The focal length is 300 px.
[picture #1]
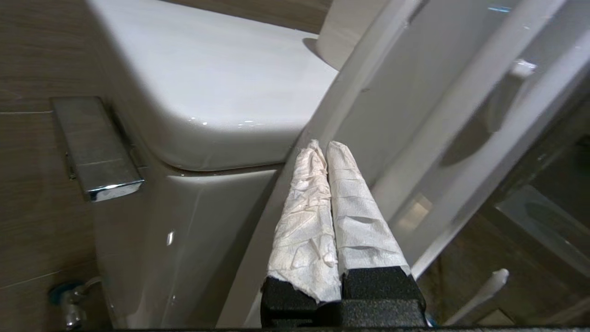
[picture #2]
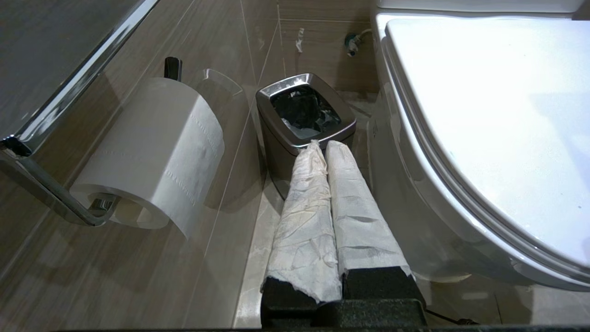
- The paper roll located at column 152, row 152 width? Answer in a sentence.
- The paper roll located at column 152, row 152 is approximately 0.09 m in width.
